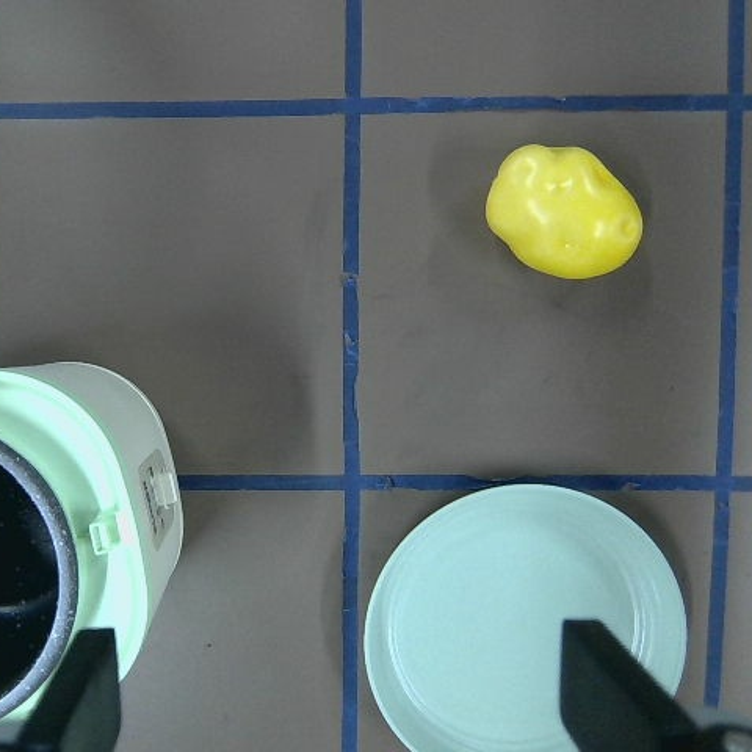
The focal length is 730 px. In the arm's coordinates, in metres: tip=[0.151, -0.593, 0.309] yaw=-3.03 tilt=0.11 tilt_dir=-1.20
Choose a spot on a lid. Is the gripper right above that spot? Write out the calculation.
Lid: at (473, 596)
Going straight down, the gripper lands at: (315, 461)
Error right in the image ~ 0.101 m
Error up in the image ~ -0.089 m
Image right, in the arm's axes = (cos(yaw), sin(yaw)) = (cos(-3.03), sin(-3.03)) = (-0.994, -0.111)
Image up, in the arm's axes = (-sin(yaw), cos(yaw)) = (0.111, -0.994)
Move = error right * image right + error up * image up = 0.101 * (-0.994, -0.111) + (-0.089) * (0.111, -0.994) = (-0.110, 0.077) m
Target = tip + move = (0.151, -0.593) + (-0.110, 0.077) = (0.041, -0.516) m
Length of the move = sqrt((-0.110)**2 + 0.077**2) = 0.134 m
Lined up (within 0.02 m)? 0.134 >= 0.02, so no
